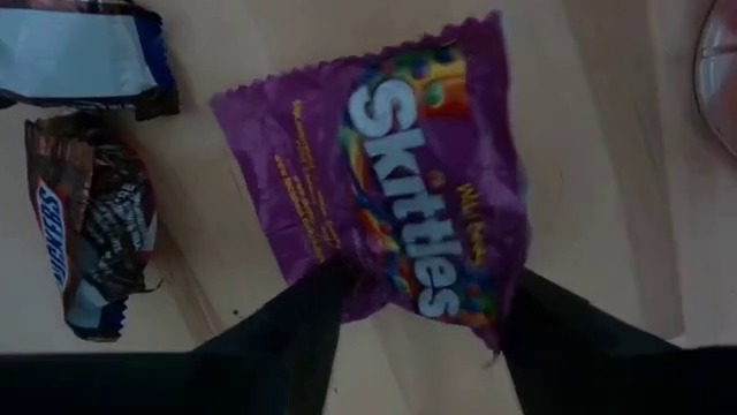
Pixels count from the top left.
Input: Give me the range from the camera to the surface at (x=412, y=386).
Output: The surface at (x=412, y=386) sits about 0.121 m away.
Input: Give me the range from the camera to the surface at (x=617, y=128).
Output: The surface at (x=617, y=128) sits about 0.099 m away.
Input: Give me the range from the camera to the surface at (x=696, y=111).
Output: The surface at (x=696, y=111) sits about 0.098 m away.
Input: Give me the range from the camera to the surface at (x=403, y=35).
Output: The surface at (x=403, y=35) sits about 0.092 m away.
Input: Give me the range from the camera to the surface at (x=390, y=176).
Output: The surface at (x=390, y=176) sits about 0.072 m away.
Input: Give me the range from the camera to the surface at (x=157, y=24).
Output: The surface at (x=157, y=24) sits about 0.088 m away.
